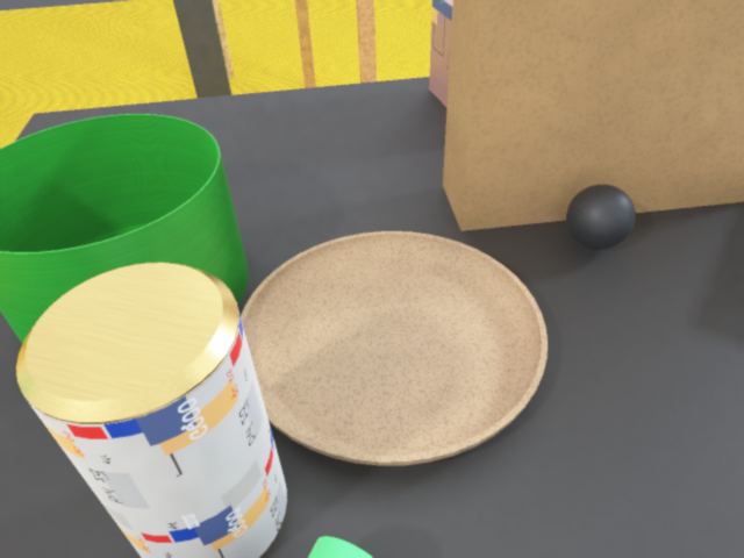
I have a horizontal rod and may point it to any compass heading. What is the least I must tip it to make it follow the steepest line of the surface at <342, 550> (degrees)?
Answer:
5°
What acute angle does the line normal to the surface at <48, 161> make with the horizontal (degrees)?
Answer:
0°
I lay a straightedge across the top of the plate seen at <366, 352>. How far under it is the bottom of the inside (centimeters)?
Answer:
1.1 cm
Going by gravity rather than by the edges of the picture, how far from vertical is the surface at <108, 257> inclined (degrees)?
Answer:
0°
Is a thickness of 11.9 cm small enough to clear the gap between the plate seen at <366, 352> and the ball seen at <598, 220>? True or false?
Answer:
False
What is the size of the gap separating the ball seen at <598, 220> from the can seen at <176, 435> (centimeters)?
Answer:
23.7 cm
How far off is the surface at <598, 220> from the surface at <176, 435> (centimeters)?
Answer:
28.9 cm
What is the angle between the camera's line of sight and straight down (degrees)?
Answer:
48°
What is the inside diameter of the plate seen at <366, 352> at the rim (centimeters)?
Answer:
16.6 cm
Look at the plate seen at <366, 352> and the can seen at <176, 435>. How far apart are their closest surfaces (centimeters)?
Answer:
1.0 cm
